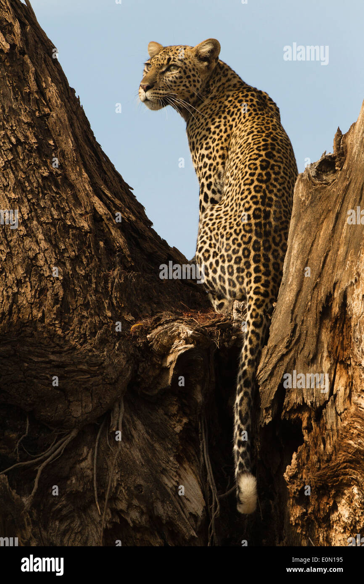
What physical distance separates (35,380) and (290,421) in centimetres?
223

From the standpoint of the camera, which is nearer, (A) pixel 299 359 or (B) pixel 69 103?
(A) pixel 299 359

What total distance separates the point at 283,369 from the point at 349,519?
127 cm

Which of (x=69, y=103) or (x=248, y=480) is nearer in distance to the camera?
(x=248, y=480)

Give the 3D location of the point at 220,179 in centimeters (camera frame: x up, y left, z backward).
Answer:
(143, -48, -761)

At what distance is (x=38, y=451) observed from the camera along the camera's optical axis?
17.6 ft

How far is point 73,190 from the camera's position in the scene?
6113 mm

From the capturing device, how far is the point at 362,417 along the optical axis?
443 cm

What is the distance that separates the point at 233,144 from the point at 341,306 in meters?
3.43

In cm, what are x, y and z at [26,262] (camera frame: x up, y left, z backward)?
(26, 139, -536)

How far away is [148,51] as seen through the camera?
9305 millimetres

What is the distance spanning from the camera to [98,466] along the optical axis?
5.37 metres

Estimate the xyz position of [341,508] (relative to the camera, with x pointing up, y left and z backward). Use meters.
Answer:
(-1.71, -1.26, -4.75)

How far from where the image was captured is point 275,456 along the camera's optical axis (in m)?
5.56

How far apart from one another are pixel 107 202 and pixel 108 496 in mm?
3037

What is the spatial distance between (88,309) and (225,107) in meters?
3.99

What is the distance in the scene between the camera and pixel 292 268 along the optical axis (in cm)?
514

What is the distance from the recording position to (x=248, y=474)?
202 inches

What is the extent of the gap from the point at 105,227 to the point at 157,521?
2888 millimetres

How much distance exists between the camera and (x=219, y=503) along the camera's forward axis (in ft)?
18.4

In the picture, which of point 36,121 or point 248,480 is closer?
point 248,480
